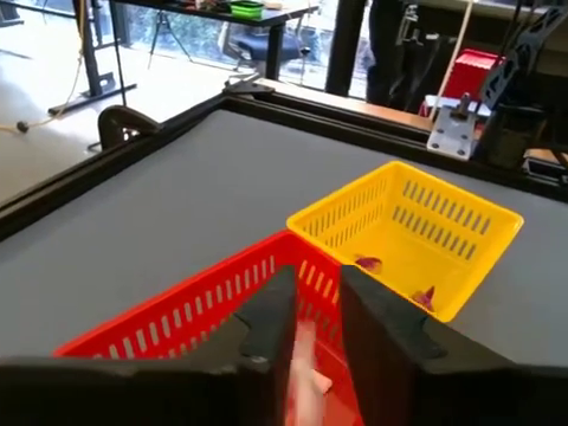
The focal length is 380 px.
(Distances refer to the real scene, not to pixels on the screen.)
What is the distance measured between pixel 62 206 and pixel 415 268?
311 mm

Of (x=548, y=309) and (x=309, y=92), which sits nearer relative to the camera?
(x=548, y=309)

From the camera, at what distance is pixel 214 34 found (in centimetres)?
301.5

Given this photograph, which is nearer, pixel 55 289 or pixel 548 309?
pixel 55 289

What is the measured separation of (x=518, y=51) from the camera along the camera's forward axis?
39.8cm

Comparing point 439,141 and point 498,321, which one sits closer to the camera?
point 498,321

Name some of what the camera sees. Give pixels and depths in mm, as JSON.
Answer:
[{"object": "red basket", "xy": [184, 320], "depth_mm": 208}, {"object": "white trinket", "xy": [322, 383], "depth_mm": 219}]

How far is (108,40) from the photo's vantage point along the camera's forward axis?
2958 mm

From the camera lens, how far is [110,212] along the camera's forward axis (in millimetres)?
335

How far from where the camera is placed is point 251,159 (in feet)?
1.432

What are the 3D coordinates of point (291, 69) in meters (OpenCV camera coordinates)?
(0.053, -1.055, 2.820)

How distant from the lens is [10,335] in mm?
227

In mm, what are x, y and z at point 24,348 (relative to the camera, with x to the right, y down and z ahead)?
(-156, 81, 222)

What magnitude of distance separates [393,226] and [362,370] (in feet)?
0.946

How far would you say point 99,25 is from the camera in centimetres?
287.2

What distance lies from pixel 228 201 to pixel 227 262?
15.2 cm

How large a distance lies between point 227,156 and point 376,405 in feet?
1.267

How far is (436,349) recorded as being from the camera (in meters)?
0.060
